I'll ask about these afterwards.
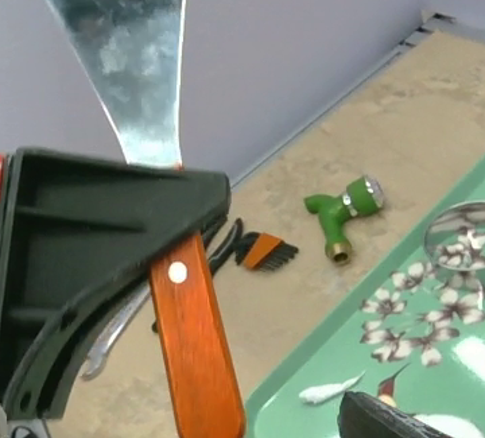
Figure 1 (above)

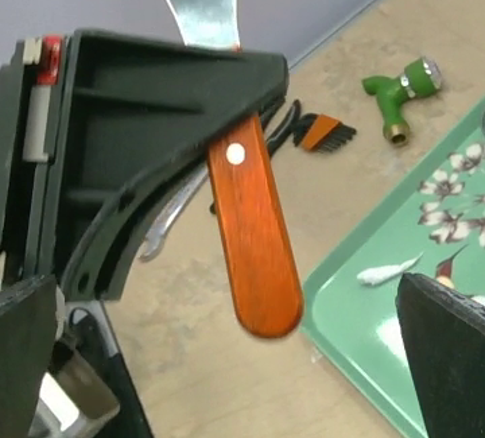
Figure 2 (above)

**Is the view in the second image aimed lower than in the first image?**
yes

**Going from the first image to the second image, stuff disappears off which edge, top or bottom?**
top

